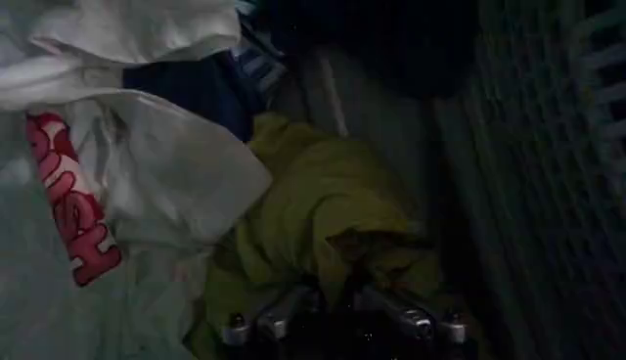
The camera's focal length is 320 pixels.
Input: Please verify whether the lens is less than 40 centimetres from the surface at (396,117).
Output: Yes.
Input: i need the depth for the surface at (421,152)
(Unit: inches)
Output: Roughly 9.0 inches.
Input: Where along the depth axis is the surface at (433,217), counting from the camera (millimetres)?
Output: Roughly 224 millimetres.
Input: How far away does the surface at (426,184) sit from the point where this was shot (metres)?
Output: Roughly 0.227 metres.
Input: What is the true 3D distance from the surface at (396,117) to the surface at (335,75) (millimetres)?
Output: Roughly 55 millimetres.
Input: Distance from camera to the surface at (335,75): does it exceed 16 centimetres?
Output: Yes.
